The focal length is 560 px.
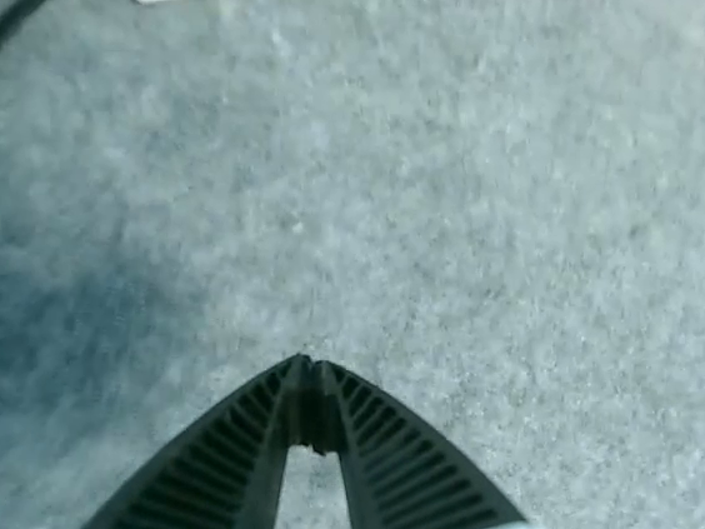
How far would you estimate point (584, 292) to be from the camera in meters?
0.239

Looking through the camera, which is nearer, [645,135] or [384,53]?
[384,53]

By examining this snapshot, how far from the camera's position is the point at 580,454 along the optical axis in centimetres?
21.8

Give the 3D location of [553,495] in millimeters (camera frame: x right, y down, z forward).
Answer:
(75, 86, 209)

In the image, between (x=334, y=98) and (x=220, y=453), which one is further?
(x=334, y=98)

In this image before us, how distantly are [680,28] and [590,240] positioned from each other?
0.512 ft

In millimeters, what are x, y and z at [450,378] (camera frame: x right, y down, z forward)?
(36, 42, 206)

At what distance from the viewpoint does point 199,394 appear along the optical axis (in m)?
0.174

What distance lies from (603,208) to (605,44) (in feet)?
0.300

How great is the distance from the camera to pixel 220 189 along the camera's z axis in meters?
0.194

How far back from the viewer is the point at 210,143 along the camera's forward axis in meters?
0.197

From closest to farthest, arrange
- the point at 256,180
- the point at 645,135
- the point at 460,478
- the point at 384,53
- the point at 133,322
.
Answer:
the point at 460,478 → the point at 133,322 → the point at 256,180 → the point at 384,53 → the point at 645,135

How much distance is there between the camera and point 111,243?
177 mm

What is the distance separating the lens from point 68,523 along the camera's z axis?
15.3 centimetres

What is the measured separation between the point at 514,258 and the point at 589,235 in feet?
0.142

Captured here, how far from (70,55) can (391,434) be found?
0.164 m

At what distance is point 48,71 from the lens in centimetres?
18.3

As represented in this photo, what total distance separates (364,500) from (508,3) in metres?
0.252

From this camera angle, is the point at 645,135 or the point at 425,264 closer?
the point at 425,264

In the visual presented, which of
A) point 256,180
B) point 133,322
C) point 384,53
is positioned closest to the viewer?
point 133,322

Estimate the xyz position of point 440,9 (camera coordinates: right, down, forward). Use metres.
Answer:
(0.039, -0.113, 0.251)

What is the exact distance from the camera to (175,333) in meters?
0.176

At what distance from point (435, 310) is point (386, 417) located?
0.355 ft
